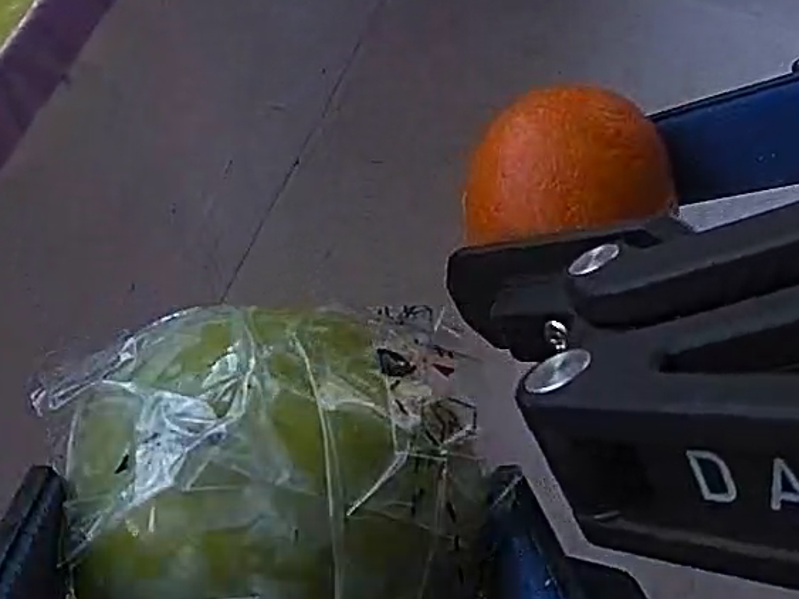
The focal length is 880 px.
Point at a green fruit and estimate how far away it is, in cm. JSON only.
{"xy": [276, 491], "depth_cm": 9.4}
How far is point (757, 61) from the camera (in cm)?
25.5
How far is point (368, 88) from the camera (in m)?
0.273
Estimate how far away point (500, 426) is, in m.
0.214
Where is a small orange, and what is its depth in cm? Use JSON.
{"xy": [568, 158], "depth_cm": 13.7}
